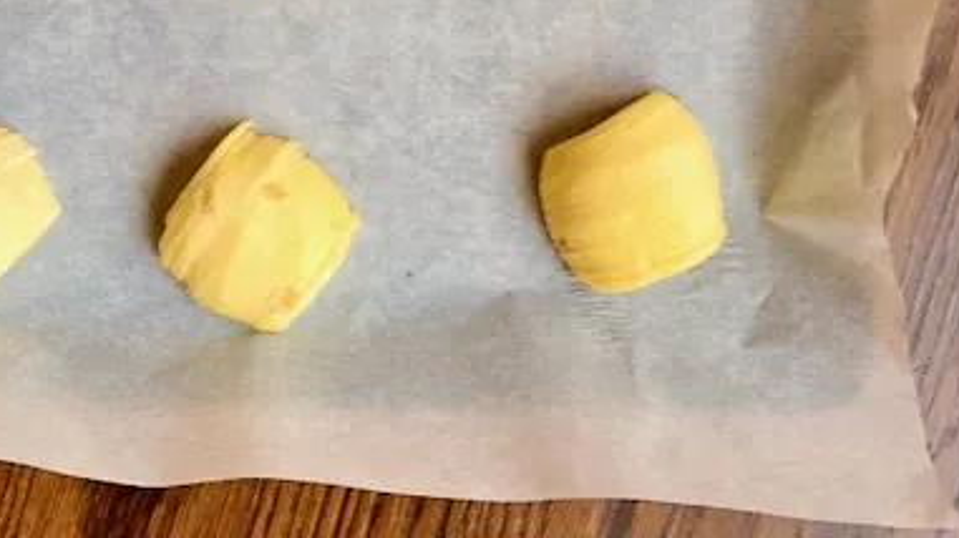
Measured across, the rounded dough piece at (257, 230) comes to 5.6 cm.
Relative to the camera, the rounded dough piece at (257, 230) sits at a depth of 68.4 cm.
